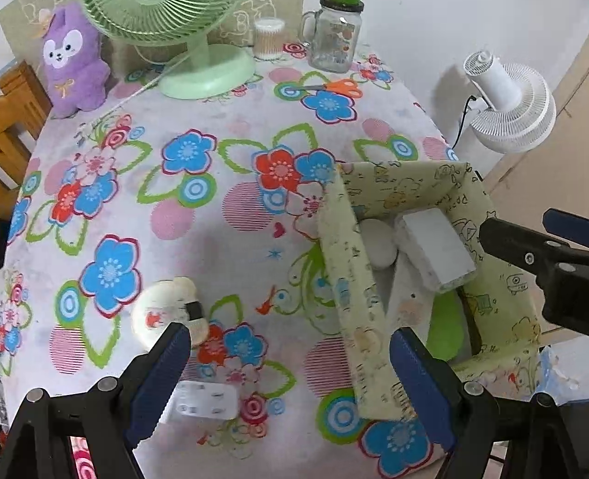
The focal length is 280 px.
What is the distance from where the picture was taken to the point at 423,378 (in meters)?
0.081

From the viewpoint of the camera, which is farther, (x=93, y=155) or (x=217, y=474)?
(x=93, y=155)

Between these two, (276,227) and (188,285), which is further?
(276,227)

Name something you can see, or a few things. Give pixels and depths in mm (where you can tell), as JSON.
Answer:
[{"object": "box", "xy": [345, 273], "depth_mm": 211}, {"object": "white plug", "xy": [205, 403], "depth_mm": 175}, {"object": "swab tub", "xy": [269, 38], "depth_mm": 410}, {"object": "black clip", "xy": [193, 311], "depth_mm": 247}, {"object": "purple plush", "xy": [73, 61]}]

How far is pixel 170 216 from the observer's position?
0.974 ft

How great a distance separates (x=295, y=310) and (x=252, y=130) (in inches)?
9.56

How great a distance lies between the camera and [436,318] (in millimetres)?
246

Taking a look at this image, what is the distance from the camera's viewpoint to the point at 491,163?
114.8 cm

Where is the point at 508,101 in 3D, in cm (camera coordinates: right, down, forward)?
(53.8, -35.0, 49.5)

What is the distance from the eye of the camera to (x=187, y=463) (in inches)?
7.43

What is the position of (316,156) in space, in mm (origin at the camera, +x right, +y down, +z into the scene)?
(28, -105, 348)

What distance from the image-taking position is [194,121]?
1.198 ft

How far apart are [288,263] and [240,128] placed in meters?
0.204

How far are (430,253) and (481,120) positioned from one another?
624 millimetres

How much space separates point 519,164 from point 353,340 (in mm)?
1303

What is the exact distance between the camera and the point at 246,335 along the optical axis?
0.250 meters

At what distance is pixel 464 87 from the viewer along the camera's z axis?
694 mm

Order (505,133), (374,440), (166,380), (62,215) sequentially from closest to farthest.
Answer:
(166,380)
(374,440)
(62,215)
(505,133)
